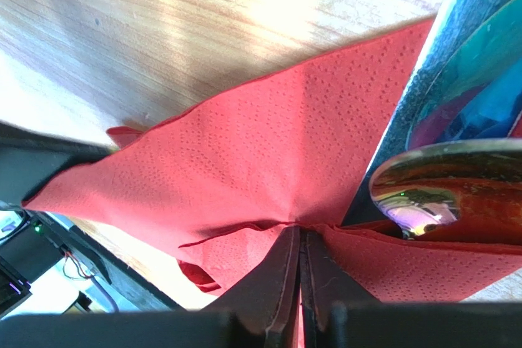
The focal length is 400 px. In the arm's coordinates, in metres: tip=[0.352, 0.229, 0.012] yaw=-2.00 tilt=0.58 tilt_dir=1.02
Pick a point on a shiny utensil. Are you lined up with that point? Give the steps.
Shiny utensil: at (506, 4)
Where the gripper would land: (306, 230)
Gap right in the picture ≈ 0.043 m
Gap up in the picture ≈ 0.094 m
Picture right, in the arm's axes = (cos(yaw), sin(yaw)) = (cos(-2.00), sin(-2.00)) = (-0.416, -0.909)
Picture up, in the arm's axes = (-sin(yaw), cos(yaw)) = (0.909, -0.416)
Move = gap right × picture right + gap up × picture up = 0.043 × (-0.416, -0.909) + 0.094 × (0.909, -0.416) = (0.068, -0.078) m
Target = tip + move = (0.352, 0.229) + (0.068, -0.078) = (0.420, 0.151) m
Length of the move = √(0.068² + (-0.078)²) = 0.103 m
Lined up (within 0.02 m)? 0.103 ≥ 0.02, so no
